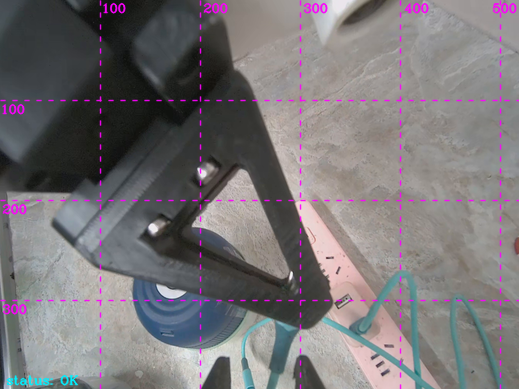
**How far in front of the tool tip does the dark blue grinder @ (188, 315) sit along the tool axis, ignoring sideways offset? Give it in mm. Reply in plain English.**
That'd be 67 mm.

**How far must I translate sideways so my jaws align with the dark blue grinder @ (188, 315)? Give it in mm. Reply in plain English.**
For the dark blue grinder @ (188, 315): 50 mm left.

